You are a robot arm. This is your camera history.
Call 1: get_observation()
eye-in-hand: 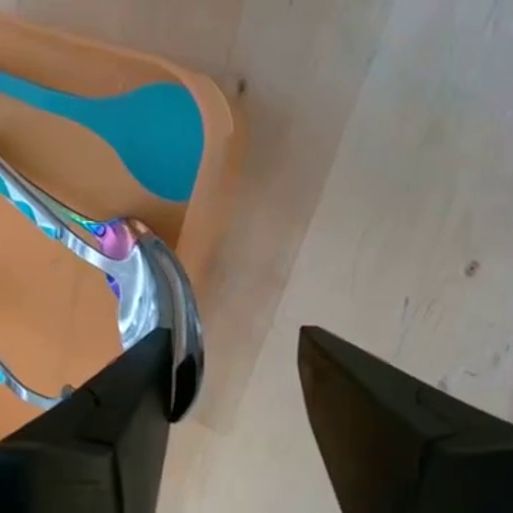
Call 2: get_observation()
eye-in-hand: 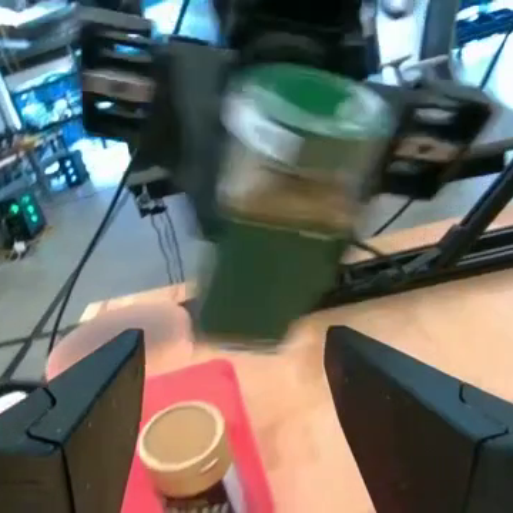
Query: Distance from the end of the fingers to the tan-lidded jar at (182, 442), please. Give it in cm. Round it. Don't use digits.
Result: Twenty-one centimetres.
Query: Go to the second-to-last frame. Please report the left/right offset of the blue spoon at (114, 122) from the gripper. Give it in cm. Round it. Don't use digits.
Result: Left: four centimetres.
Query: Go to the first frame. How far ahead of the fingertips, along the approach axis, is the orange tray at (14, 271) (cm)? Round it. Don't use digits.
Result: Eleven centimetres.
